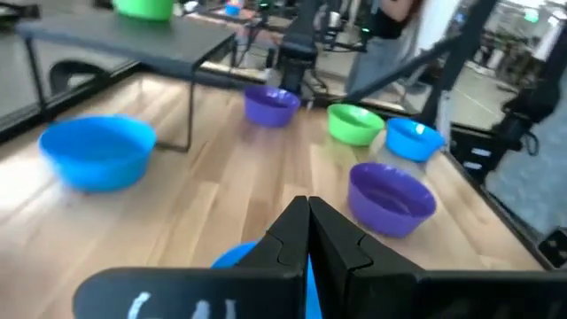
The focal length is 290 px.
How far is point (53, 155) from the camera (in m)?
0.30
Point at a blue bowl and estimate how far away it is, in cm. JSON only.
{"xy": [95, 147], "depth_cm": 38.1}
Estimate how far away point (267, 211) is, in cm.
36.3
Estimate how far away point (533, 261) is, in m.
0.40
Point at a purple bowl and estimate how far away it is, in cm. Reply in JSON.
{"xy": [392, 195], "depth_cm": 43.7}
